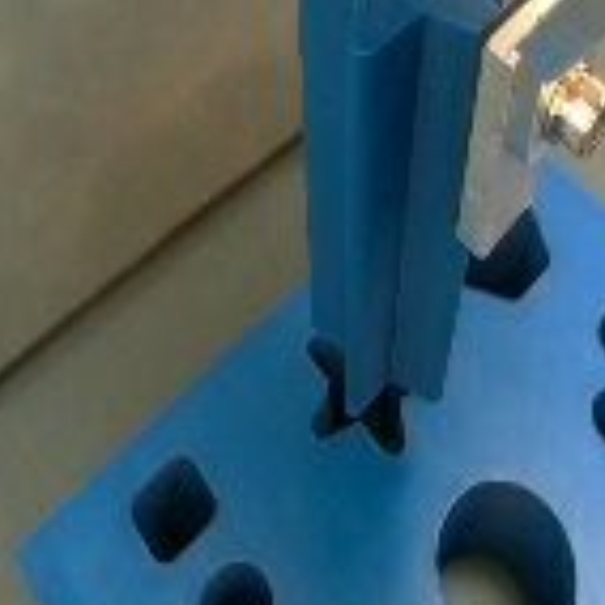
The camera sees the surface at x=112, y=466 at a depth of 9.0 in.
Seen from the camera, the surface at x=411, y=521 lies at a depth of 8.3 in.
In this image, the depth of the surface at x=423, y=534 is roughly 8.2 in.
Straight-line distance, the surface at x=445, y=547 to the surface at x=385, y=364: 3.2 in.
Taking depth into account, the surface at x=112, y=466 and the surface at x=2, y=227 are 4.5 in apart.
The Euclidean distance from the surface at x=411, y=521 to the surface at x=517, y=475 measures 1.5 in.
